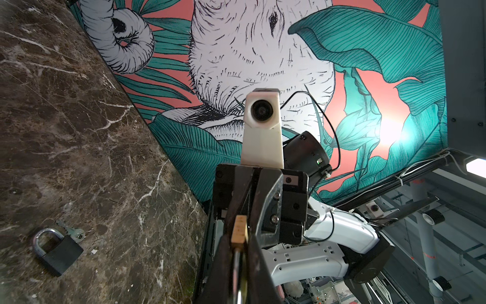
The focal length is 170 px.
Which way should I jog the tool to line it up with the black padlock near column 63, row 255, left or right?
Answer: Left
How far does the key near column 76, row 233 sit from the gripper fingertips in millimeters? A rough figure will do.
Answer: Roughly 262 mm
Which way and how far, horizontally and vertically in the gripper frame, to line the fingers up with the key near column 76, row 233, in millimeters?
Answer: Left 215 mm and down 113 mm
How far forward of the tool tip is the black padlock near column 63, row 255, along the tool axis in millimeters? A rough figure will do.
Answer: Roughly 66 mm
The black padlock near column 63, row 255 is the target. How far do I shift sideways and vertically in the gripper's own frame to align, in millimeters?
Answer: Left 203 mm and down 110 mm
